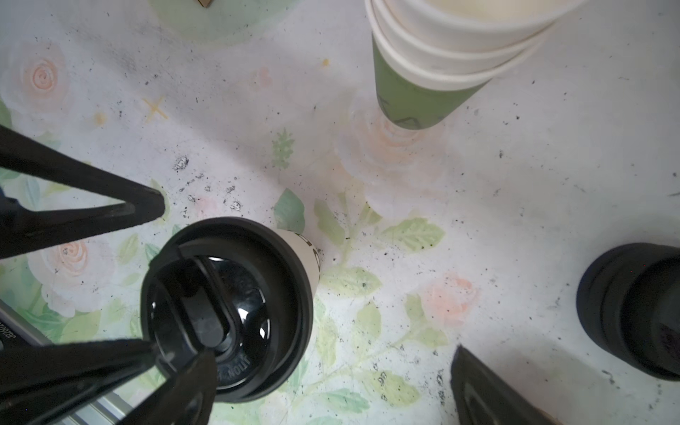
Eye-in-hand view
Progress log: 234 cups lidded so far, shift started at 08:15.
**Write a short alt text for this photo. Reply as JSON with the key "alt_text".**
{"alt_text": "Black gripper fingers beside a cup with a black lid on a floral-patterned surface, with stacked paper cups and a round black item nearby"}

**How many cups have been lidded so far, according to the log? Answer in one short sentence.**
So far, 234 cups have been lidded.

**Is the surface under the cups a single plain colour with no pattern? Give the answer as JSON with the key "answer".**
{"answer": "no"}

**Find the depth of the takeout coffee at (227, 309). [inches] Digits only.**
4.2

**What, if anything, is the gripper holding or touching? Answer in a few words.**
No clear grip; open near a lidded cup

